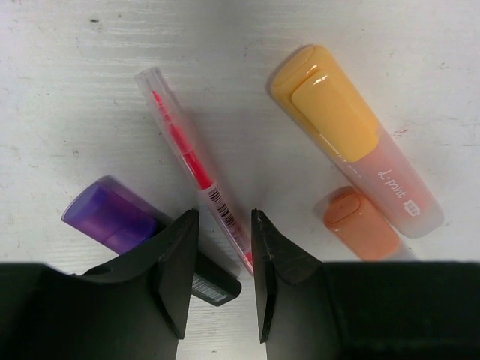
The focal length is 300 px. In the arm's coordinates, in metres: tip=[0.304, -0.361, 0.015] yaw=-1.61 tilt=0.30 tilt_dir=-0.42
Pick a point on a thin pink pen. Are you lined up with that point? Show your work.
Thin pink pen: pixel (191, 160)
Where the gripper would land: (223, 215)
Gap right in the image ~ -0.013 m
Gap up in the image ~ 0.034 m
Image right, in the arm's axes = (cos(yaw), sin(yaw)) = (cos(-1.61), sin(-1.61)) = (-0.039, -0.999)
Image up, in the arm's axes = (-sin(yaw), cos(yaw)) = (0.999, -0.039)
Move = gap right * image right + gap up * image up = -0.013 * (-0.039, -0.999) + 0.034 * (0.999, -0.039) = (0.034, 0.012) m
New position = tip + move = (0.304, -0.361) + (0.034, 0.012) = (0.338, -0.349) m
Length of the move = sqrt(0.034**2 + 0.012**2) = 0.036 m
Lined up (within 0.02 m)? 0.036 >= 0.02, so no
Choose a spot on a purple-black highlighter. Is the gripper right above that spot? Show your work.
Purple-black highlighter: pixel (113, 217)
Where the gripper would land: (223, 215)
Gap right in the image ~ -0.049 m
Gap up in the image ~ 0.013 m
Image right, in the arm's axes = (cos(yaw), sin(yaw)) = (cos(-1.61), sin(-1.61)) = (-0.039, -0.999)
Image up, in the arm's axes = (-sin(yaw), cos(yaw)) = (0.999, -0.039)
Move = gap right * image right + gap up * image up = -0.049 * (-0.039, -0.999) + 0.013 * (0.999, -0.039) = (0.015, 0.048) m
New position = tip + move = (0.304, -0.361) + (0.015, 0.048) = (0.319, -0.313) m
Length of the move = sqrt(0.015**2 + 0.048**2) = 0.050 m
Lined up (within 0.02 m)? 0.050 >= 0.02, so no
